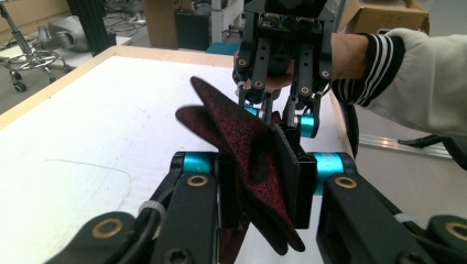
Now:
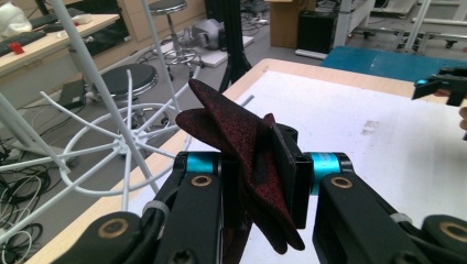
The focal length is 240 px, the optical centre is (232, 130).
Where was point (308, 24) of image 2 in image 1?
[185, 22]
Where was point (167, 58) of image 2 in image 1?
[15, 63]
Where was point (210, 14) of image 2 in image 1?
[75, 12]
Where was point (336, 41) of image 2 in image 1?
[213, 38]
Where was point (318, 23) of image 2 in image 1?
[195, 21]
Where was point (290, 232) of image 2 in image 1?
on the gripper
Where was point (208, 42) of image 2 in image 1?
[73, 43]
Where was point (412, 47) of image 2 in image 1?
hidden
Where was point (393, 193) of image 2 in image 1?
hidden
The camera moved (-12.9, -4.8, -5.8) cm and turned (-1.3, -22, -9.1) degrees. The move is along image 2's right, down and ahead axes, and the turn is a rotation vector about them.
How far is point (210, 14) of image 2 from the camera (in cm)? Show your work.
Match in image 1: (75, 12)
Lens distortion: small
Without the rotation = (75, 12) rotated by (1.3, 22, 9.1) degrees = (201, 8)
Disparity in x = 201 − 210 = -9 px, too small to triangulate
Depth by eye ≈ 322.6 cm
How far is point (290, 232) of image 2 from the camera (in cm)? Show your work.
Match in image 1: it moves with the camera, so can't triangulate
Depth by eye ≈ 7.8 cm
